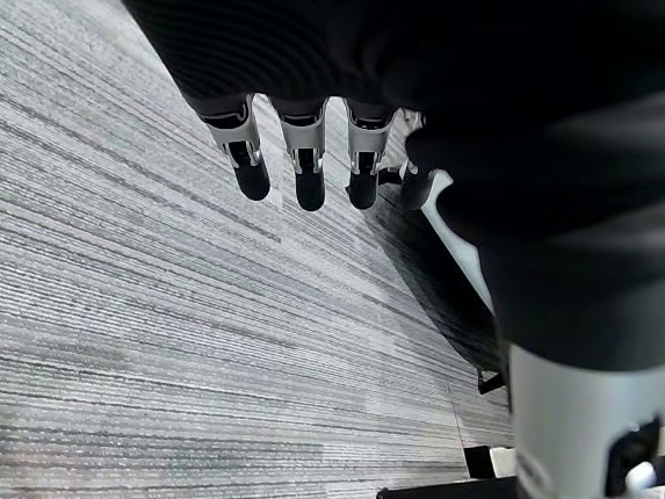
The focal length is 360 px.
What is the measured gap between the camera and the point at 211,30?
7.6 cm

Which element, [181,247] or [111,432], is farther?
[181,247]

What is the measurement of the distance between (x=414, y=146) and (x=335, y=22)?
0.025m

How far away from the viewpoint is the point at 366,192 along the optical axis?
0.186 meters

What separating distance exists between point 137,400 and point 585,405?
35.7 cm

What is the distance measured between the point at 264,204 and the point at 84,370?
0.350 m

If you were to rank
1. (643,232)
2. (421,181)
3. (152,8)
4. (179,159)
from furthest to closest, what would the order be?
(179,159), (421,181), (152,8), (643,232)

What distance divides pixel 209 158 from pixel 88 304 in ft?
0.910

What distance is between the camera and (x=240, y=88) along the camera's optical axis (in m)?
0.094

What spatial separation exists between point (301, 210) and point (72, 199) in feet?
1.205

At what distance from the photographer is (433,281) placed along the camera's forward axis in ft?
3.344

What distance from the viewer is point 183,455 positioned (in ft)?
1.083

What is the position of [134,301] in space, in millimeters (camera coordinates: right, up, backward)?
(-196, -52, -357)

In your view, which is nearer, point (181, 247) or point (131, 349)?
point (131, 349)

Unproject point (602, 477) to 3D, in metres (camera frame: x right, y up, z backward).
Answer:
(0.049, -0.042, -0.064)

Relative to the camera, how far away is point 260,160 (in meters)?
0.160

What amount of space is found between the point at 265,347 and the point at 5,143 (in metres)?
0.330

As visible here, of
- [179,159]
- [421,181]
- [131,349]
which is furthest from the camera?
[179,159]

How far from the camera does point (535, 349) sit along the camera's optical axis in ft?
0.204

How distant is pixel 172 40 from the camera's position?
80 millimetres

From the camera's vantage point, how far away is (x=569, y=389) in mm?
61

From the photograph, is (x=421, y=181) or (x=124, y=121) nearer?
(x=421, y=181)

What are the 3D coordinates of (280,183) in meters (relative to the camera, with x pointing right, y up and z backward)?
(-0.092, 0.115, -0.651)
